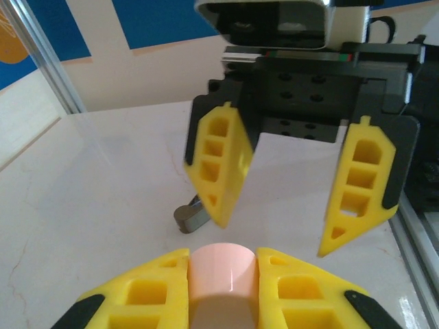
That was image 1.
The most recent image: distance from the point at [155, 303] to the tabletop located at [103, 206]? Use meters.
0.402
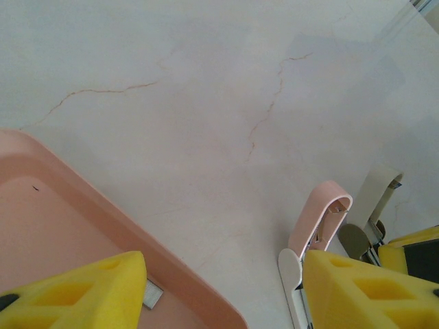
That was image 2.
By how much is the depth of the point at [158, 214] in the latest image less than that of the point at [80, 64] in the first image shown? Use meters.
0.522
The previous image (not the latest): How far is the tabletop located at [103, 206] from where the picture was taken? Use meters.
0.423
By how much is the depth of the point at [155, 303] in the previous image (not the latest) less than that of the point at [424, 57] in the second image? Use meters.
0.431
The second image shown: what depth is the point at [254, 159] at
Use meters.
0.243
